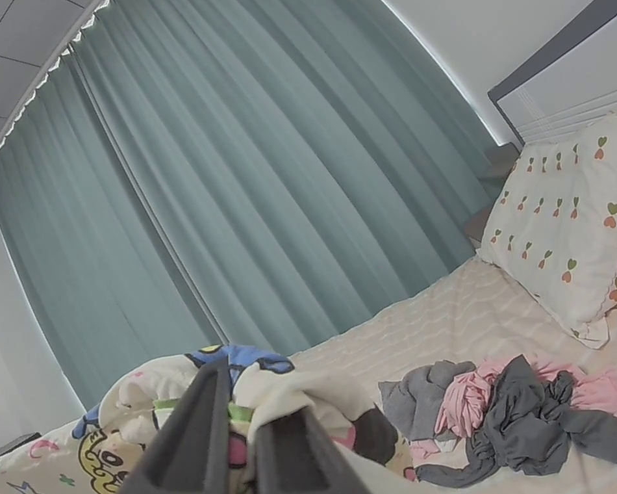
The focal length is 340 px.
Find which of the spot at column 321, row 186 and the spot at column 96, row 262 lies farther from the camera.
The spot at column 96, row 262

For the spot at column 134, row 135 and the spot at column 529, row 123, whose distance to the camera is larger?
The spot at column 134, row 135

How far off is the spot at column 186, row 298 from whoever took this picture?
1.89 m

Say the depth of the spot at column 26, row 102.
1.92 m

Give me the depth of the spot at column 100, row 240.
1.96 m

Between the spot at column 96, row 262 and the spot at column 529, row 123, how far is it?
2.44 m

